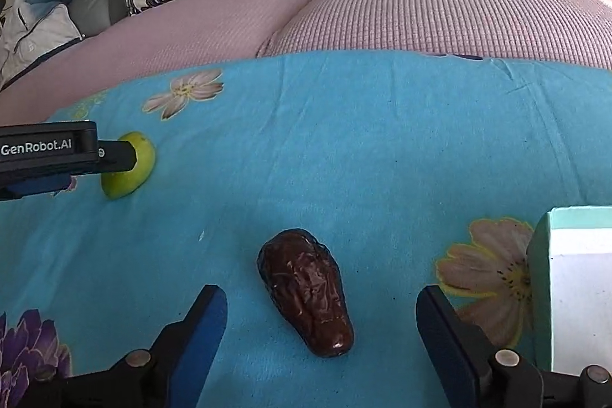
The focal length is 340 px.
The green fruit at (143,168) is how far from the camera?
approx. 0.220 meters
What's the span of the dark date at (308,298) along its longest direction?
approx. 0.054 meters
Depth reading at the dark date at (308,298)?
approx. 0.125 meters
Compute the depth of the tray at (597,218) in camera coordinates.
approx. 0.106 meters
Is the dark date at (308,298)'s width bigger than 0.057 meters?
no
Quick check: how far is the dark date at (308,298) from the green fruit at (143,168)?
approx. 0.167 meters
